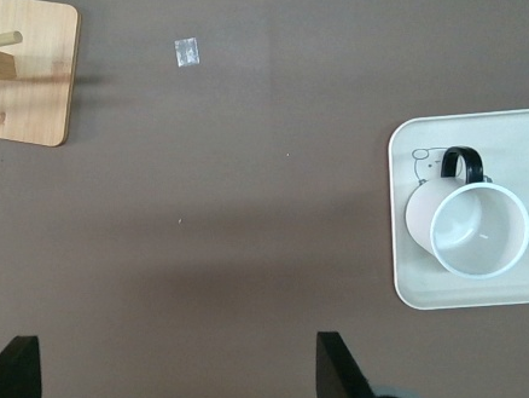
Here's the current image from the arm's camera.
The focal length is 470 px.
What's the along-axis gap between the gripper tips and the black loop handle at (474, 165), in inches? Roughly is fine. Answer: 12 inches.
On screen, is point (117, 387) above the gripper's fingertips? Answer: No.
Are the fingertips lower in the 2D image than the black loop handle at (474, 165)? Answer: Yes.
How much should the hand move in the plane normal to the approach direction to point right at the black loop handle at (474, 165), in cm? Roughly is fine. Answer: Right: 27 centimeters, up: 4 centimeters.
